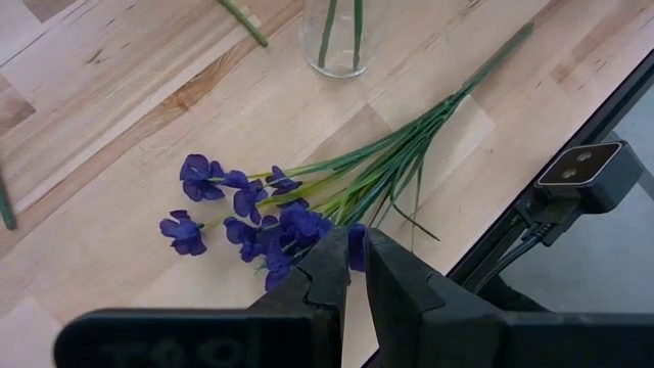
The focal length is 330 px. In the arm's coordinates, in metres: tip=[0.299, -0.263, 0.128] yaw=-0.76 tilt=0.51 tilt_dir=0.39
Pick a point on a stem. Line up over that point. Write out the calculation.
Stem: pixel (321, 64)
Spot straight below the gripper: (305, 233)
Error right in the image ≈ 0.011 m
Error up in the image ≈ 0.122 m
Image right, in the arm's axes = (cos(yaw), sin(yaw)) = (cos(-0.76), sin(-0.76)) = (0.725, -0.689)
Image up, in the arm's axes = (-sin(yaw), cos(yaw)) = (0.689, 0.725)
Move = error right × image right + error up × image up = 0.011 × (0.725, -0.689) + 0.122 × (0.689, 0.725) = (0.092, 0.081) m
Target = tip + move = (0.299, -0.263) + (0.092, 0.081) = (0.391, -0.182) m
Length of the move = √(0.092² + 0.081²) = 0.123 m
Already lined up (within 0.02 m)? 0.123 ≥ 0.02, so no
